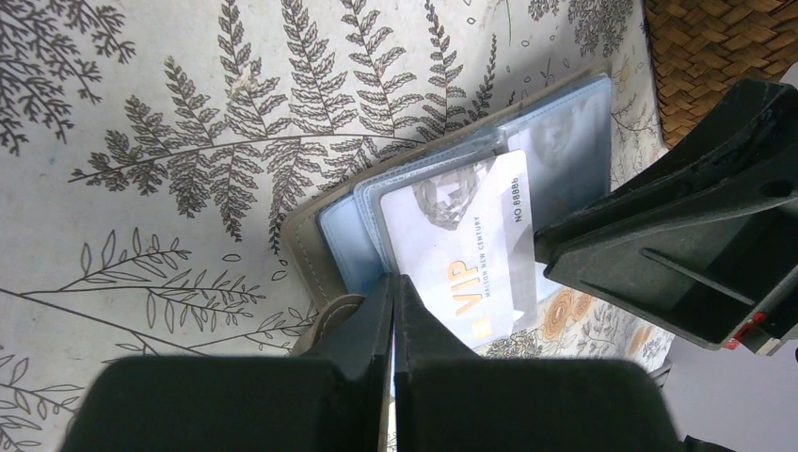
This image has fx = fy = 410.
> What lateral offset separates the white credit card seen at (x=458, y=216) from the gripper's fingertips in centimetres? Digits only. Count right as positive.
2.3
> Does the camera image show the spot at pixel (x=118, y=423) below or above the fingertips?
below
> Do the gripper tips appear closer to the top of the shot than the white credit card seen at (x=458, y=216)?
no
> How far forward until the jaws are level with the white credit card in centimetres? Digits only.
1.8
